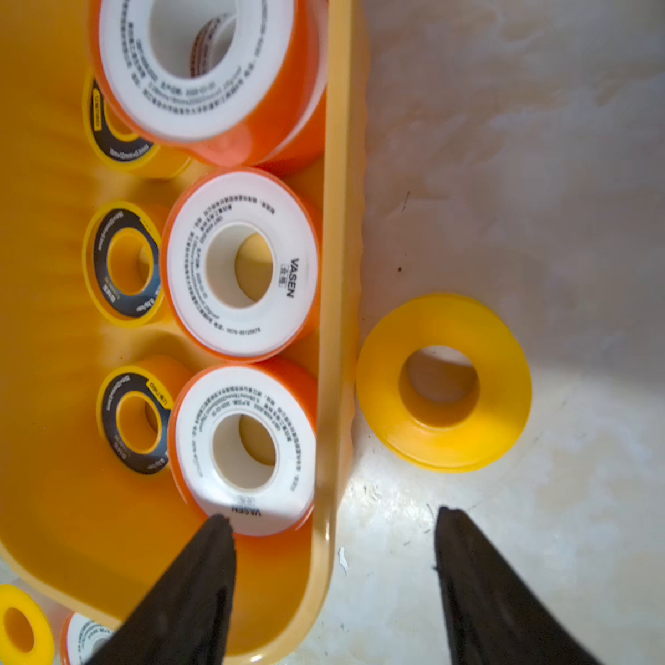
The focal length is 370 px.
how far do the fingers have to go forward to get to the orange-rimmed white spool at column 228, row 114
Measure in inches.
2.7 in.

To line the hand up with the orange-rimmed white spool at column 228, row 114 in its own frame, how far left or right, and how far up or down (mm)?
You'd move 35 mm left and 90 mm up.

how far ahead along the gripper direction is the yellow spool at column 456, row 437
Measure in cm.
That'd be 3.6 cm.

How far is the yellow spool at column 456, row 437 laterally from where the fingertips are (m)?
0.041 m right, approximately.

